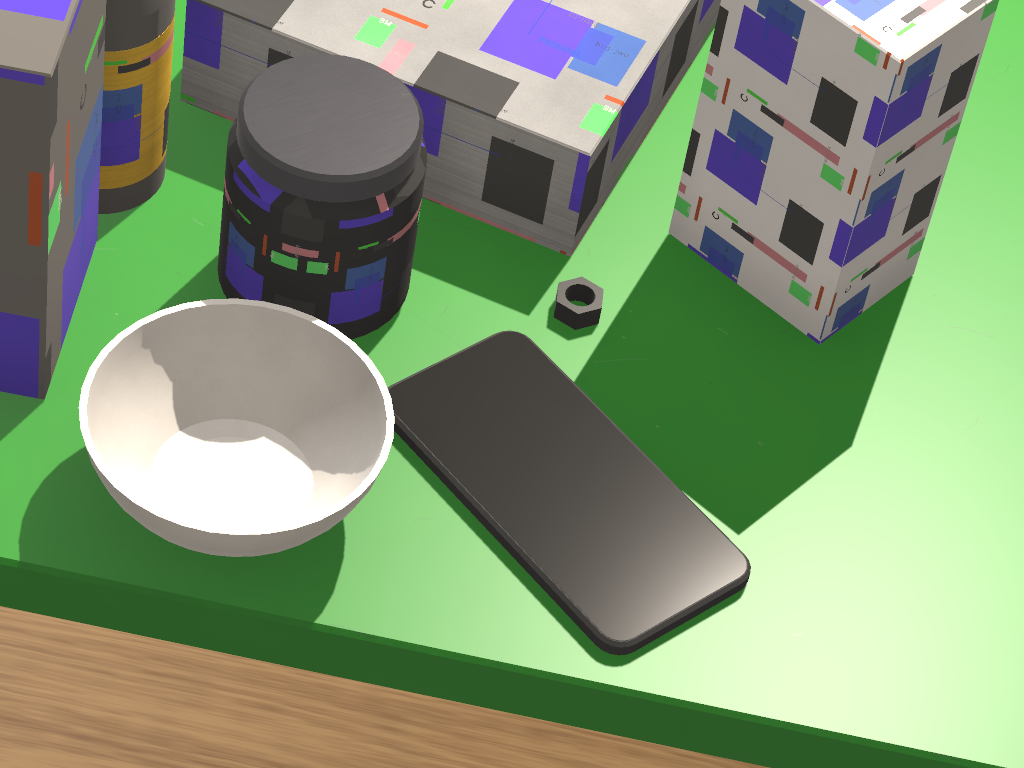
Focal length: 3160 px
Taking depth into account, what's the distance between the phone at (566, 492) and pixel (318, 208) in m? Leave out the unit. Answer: 0.15
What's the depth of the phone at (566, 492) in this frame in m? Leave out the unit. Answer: 1.26
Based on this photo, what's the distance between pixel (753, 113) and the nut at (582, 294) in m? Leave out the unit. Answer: 0.11
